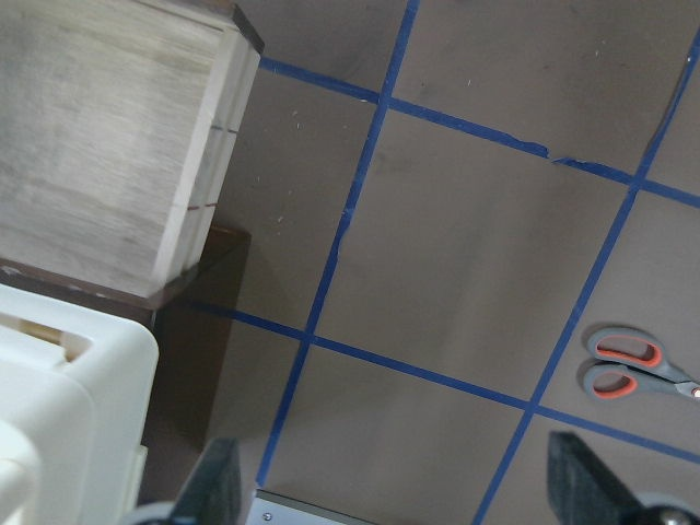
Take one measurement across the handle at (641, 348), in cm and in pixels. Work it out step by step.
Physical size: about 3.4 cm
Edge pixels: (636, 367), (646, 334)
Apparent size = sqrt((646 - 636)^2 + (367 - 334)^2) = 34 px
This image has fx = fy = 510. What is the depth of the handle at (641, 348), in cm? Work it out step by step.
Depth = focal length * physical size / apparent size = 510 * 3.4 / 34 = 51.0 cm
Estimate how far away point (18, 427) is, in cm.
19.7
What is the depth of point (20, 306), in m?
0.267
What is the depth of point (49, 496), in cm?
22.1
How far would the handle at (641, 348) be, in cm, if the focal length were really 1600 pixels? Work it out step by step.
Depth = focal length * physical size / apparent size = 1600 * 3.4 / 34 = 160.0 cm
